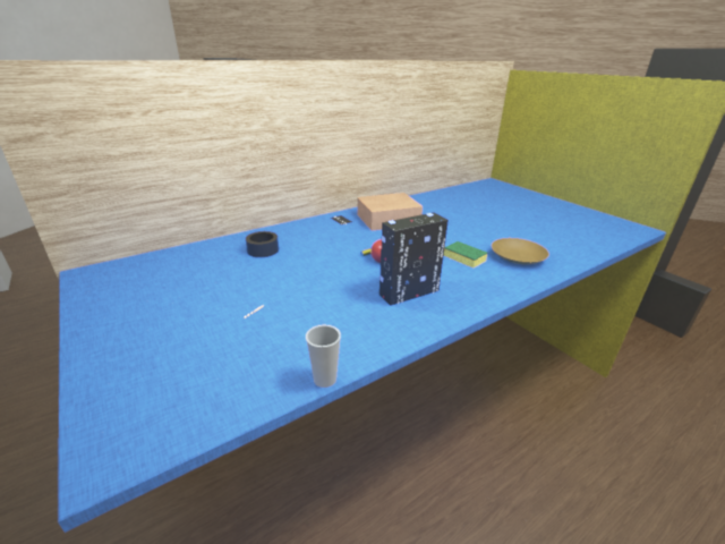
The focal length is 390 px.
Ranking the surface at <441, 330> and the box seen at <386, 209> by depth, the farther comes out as the box seen at <386, 209>.
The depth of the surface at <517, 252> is 129 cm.
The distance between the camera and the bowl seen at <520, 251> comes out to 129 cm.
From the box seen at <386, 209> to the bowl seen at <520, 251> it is 48 cm.
